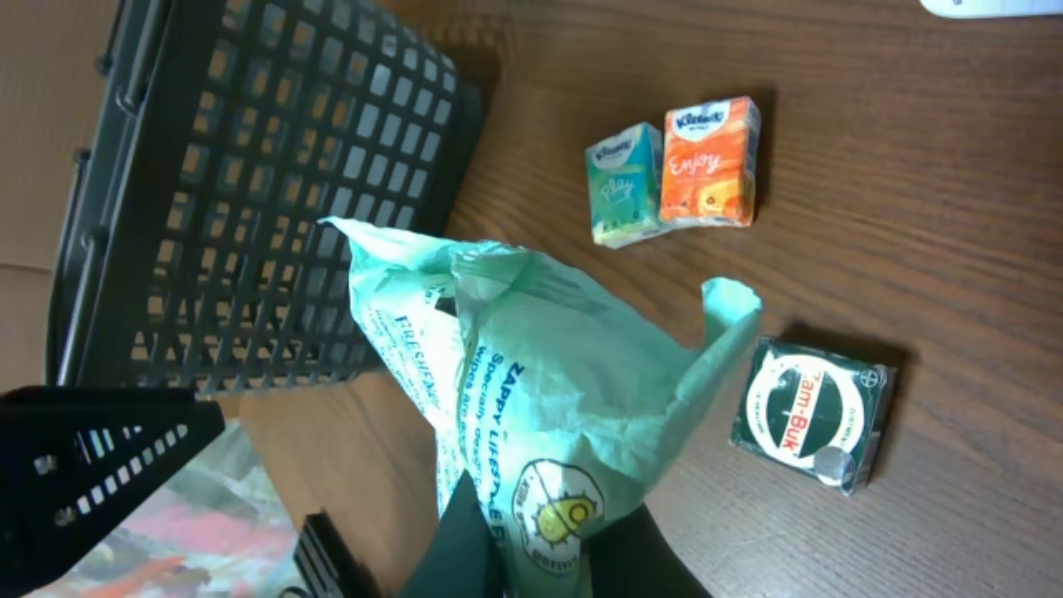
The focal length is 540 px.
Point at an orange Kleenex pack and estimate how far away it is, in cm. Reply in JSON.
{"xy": [710, 130], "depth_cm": 32.0}
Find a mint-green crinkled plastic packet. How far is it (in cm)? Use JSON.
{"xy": [562, 396], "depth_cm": 6.8}
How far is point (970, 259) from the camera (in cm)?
24.9
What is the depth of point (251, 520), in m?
0.994
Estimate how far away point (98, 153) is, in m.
0.515
